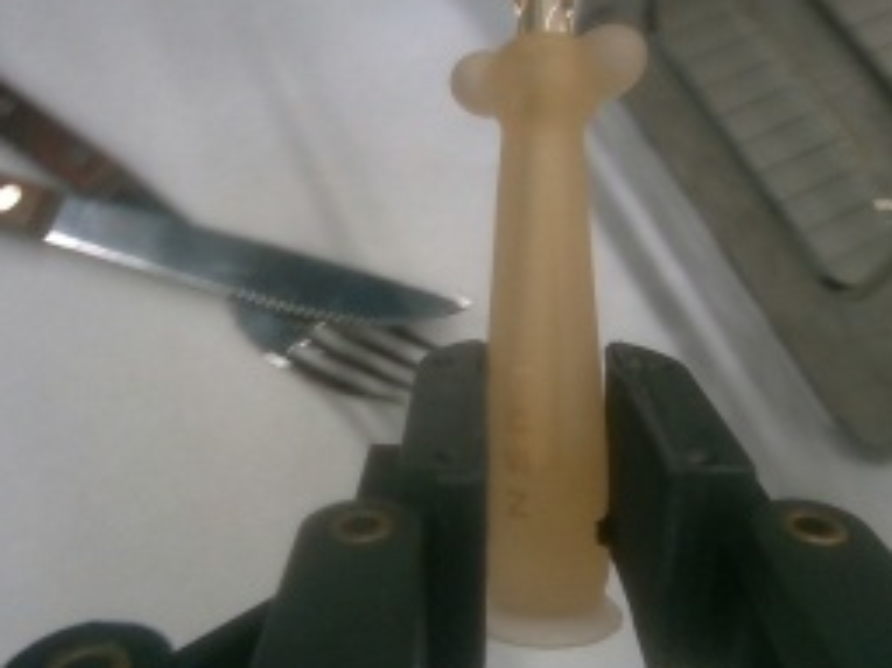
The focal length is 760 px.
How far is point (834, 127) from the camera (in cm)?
14.0
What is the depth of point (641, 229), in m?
0.20
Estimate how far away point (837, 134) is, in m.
0.14
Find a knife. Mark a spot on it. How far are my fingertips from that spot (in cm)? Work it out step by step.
Where the fingertips would meet: pixel (538, 398), depth ≈ 11.2 cm
Knife: pixel (281, 281), depth ≈ 18.6 cm
Ahead = object depth - fingertip depth = 18.6 - 11.2 = 7.4 cm
Right of the fingertips ≈ -5.7 cm
Down from the fingertips ≈ -2.4 cm
Straight-line distance = sqrt(ahead^2 + right^2 + down^2) = sqrt(7.4^2 + (-5.7)^2 + (-2.4)^2) = 9.6 cm
